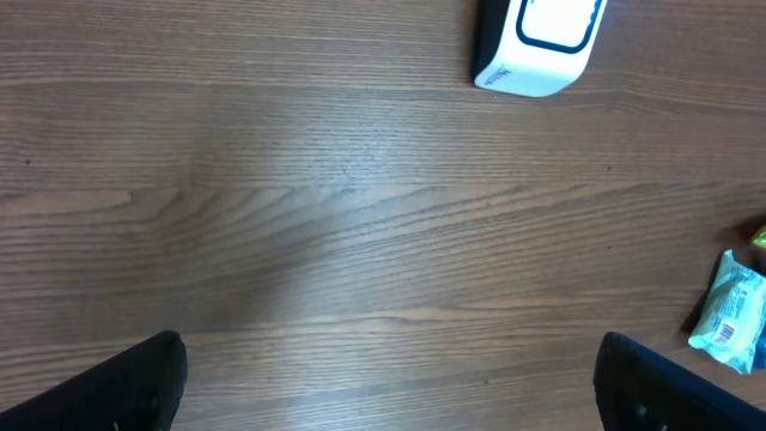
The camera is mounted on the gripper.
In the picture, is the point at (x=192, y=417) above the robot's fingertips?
No.
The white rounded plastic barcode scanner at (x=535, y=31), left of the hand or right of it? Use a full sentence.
To line up with the white rounded plastic barcode scanner at (x=535, y=31), the gripper must shift right.
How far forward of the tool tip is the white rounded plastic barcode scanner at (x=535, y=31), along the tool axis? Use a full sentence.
Along where the gripper points, the separation between its tips and the white rounded plastic barcode scanner at (x=535, y=31) is 11.4 in.
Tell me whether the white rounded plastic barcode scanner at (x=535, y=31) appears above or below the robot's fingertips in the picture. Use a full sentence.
The white rounded plastic barcode scanner at (x=535, y=31) appears above the robot's fingertips in the picture.
